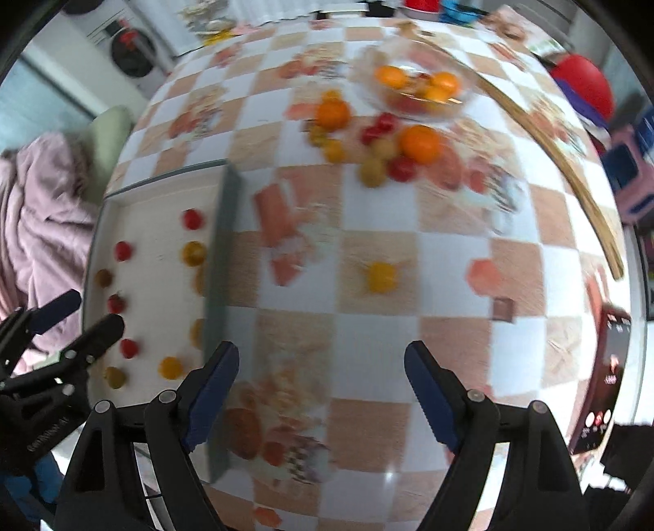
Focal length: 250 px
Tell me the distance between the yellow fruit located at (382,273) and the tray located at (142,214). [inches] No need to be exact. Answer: The direct distance between the yellow fruit located at (382,273) and the tray located at (142,214) works out to 11 inches.
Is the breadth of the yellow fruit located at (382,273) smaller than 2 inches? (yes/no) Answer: yes
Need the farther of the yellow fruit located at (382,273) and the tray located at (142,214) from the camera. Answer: Of the yellow fruit located at (382,273) and the tray located at (142,214), the more remote from the camera is the tray.
